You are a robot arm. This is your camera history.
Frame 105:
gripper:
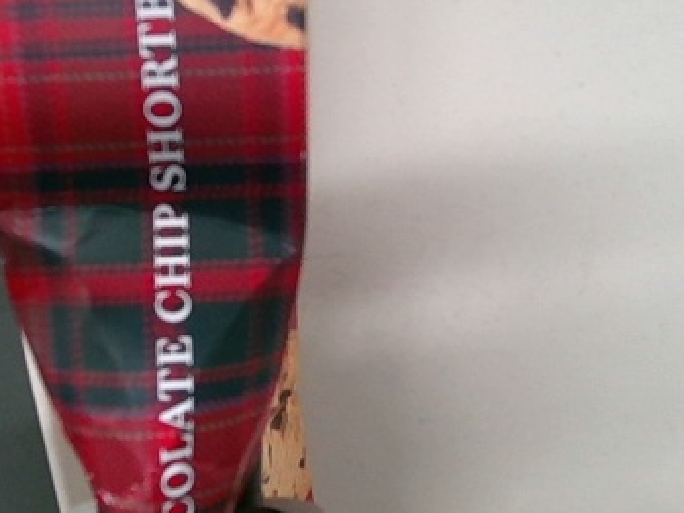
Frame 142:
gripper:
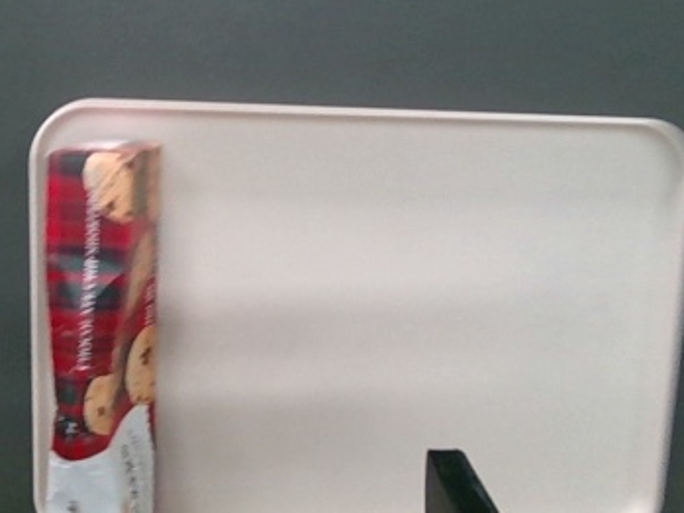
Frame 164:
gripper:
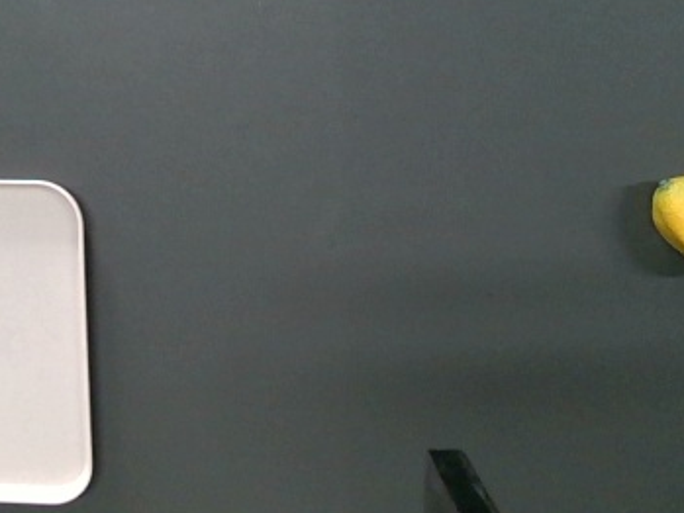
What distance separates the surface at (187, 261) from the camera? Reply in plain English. I'd say 22.6 inches.
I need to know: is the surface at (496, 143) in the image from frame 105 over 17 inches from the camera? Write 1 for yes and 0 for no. 0
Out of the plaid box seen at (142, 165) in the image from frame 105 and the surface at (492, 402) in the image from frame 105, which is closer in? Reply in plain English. It's the plaid box seen at (142, 165) in the image from frame 105.
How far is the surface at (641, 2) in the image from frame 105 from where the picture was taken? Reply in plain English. It's about 7.8 inches away.
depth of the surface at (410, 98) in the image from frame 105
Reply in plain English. 7.8 inches or so.
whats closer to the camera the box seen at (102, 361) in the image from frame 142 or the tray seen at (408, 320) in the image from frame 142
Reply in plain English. The box.
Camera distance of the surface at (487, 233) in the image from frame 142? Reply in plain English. It's 17.3 inches away.
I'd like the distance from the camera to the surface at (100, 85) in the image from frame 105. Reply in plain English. The camera is 3.2 inches from the surface at (100, 85) in the image from frame 105.
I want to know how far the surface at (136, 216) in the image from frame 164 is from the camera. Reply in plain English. Its depth is about 22.3 inches.
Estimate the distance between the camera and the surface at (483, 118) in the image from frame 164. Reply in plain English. Its depth is about 22.1 inches.
